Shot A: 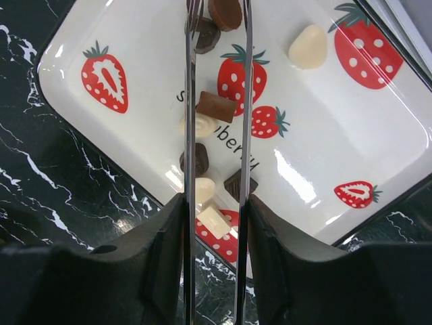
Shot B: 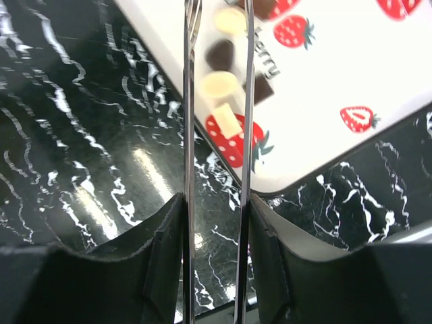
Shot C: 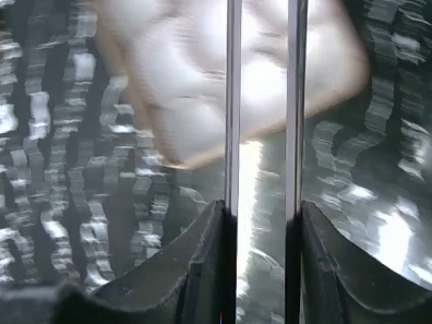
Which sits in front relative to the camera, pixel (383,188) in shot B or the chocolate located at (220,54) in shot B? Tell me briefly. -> The chocolate located at (220,54) in shot B is in front.
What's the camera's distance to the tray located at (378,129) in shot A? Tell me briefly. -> About 25.0 centimeters.
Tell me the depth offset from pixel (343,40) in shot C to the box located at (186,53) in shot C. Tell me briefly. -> The box located at (186,53) in shot C is 5.6 centimeters farther back.
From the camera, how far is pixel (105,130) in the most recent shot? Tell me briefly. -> It's about 46.1 centimeters away.
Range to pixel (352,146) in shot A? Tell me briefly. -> That's 25.9 centimeters.
